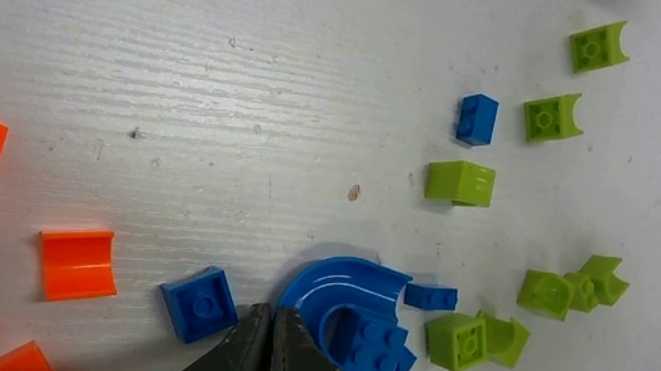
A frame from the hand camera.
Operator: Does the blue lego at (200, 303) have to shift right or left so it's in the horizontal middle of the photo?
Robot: right
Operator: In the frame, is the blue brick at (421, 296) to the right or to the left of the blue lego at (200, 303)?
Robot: right
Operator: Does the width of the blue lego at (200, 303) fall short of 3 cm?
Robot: yes
